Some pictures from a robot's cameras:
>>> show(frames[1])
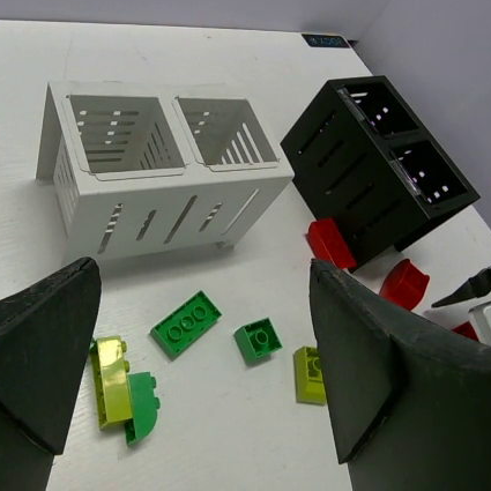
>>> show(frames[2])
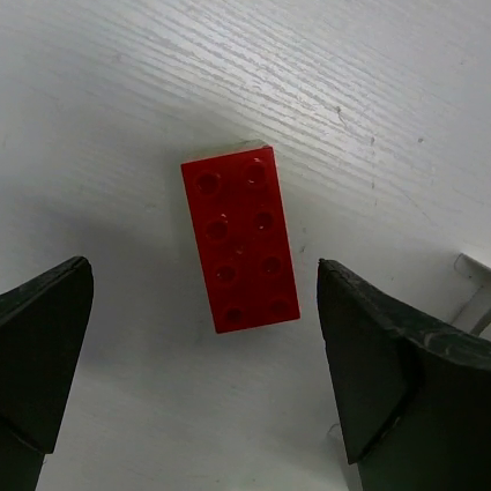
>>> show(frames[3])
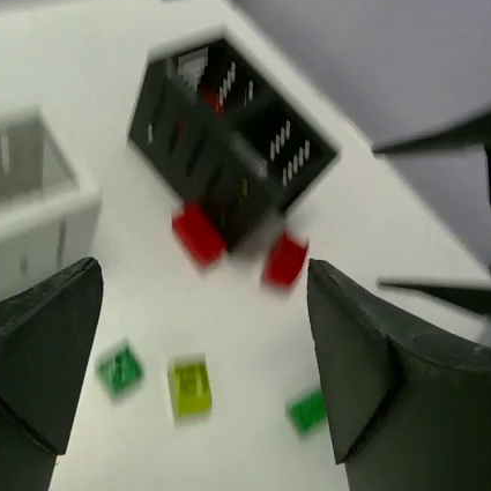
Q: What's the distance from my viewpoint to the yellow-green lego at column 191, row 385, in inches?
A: 15.9 in
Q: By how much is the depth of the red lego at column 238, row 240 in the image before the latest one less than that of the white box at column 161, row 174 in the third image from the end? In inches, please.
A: 7.2 in
